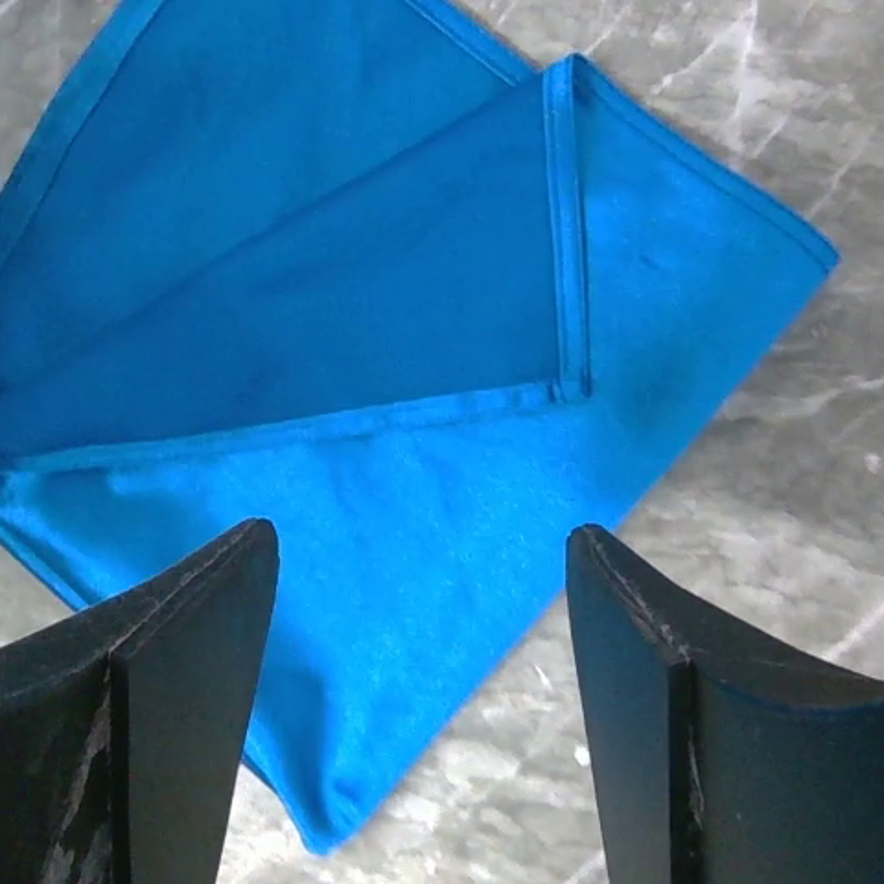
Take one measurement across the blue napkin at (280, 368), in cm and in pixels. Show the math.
Real span: about 23.9 cm
Opposite edges: (78, 606), (537, 70)
Span in pixels = sqrt((537 - 78)^2 + (606 - 70)^2) = 706 px
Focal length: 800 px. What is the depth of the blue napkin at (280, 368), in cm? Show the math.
Depth = focal length * real span / span in pixels = 800 * 23.9 / 706 = 27.1 cm
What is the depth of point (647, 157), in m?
0.24
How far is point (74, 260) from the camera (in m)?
0.28
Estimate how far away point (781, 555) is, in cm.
24.8
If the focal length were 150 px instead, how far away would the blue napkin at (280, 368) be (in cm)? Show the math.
Depth = focal length * real span / span in pixels = 150 * 23.9 / 706 = 5.1 cm
